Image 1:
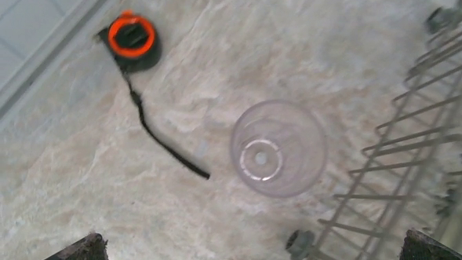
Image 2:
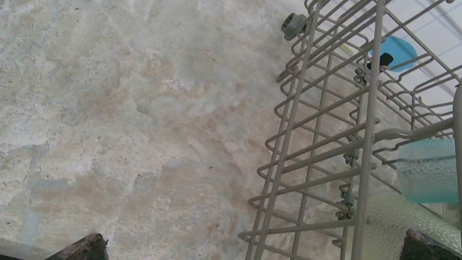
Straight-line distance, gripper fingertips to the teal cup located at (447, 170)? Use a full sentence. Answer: The teal cup located at (447, 170) lies roughly 30.2 cm from the fingertips.
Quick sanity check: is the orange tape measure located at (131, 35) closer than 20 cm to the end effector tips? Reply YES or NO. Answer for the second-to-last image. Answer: NO
